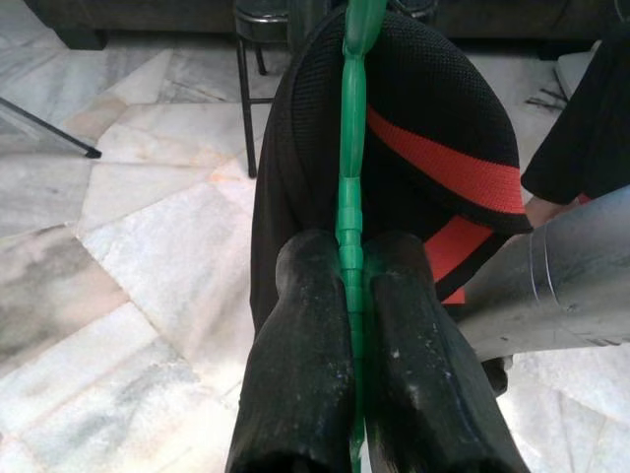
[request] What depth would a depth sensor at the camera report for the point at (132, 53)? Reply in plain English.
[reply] Looks like 1279 mm.
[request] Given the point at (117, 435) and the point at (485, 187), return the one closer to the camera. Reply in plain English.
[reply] Pretty sure it's the point at (485, 187).
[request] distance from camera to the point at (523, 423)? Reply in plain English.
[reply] Somewhere near 714 mm.
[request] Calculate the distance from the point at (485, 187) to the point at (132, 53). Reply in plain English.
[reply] Roughly 1453 mm.
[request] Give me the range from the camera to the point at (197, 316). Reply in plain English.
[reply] It's roughly 805 mm from the lens.
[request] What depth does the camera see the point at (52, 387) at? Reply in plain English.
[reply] Its depth is about 727 mm.
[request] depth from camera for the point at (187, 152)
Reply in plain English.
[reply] The camera is 1040 mm from the point at (187, 152).
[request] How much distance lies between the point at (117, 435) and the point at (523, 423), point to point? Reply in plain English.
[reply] Estimated: 728 mm.
